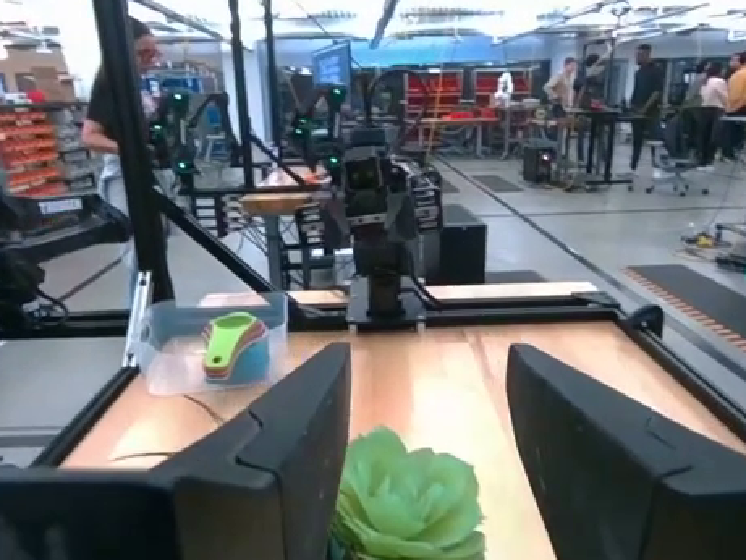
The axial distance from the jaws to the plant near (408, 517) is 4 inches.
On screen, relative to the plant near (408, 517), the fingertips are higher.
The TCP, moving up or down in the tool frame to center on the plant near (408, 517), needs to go 5 inches down.
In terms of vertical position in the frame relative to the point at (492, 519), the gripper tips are further up.
